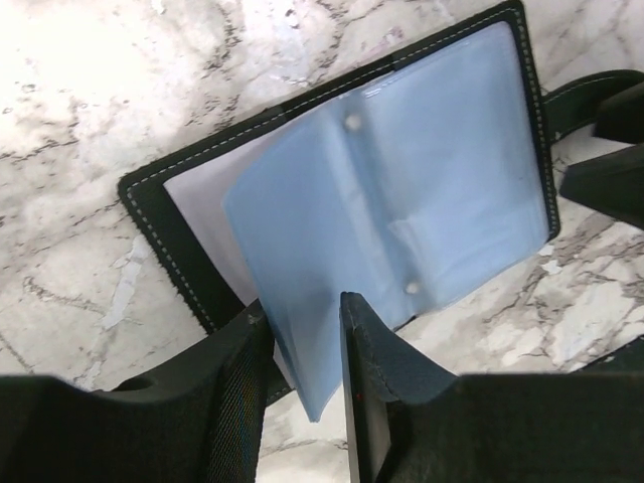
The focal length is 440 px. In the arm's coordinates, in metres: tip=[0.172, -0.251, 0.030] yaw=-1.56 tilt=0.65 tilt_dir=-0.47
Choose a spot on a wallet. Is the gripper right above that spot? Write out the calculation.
Wallet: pixel (373, 191)
Spot straight below the gripper: (304, 296)
Gap right in the image ≈ 0.029 m
Gap up in the image ≈ 0.034 m
Image right, in the arm's axes = (cos(yaw), sin(yaw)) = (cos(-1.56), sin(-1.56)) = (0.011, -1.000)
Image up, in the arm's axes = (-sin(yaw), cos(yaw)) = (1.000, 0.011)
Move = gap right × image right + gap up × image up = 0.029 × (0.011, -1.000) + 0.034 × (1.000, 0.011) = (0.034, -0.029) m
Goal = tip + move = (0.172, -0.251) + (0.034, -0.029) = (0.206, -0.280) m
Length of the move = √(0.034² + (-0.029)²) = 0.045 m
Lined up (within 0.02 m)? 0.045 ≥ 0.02, so no
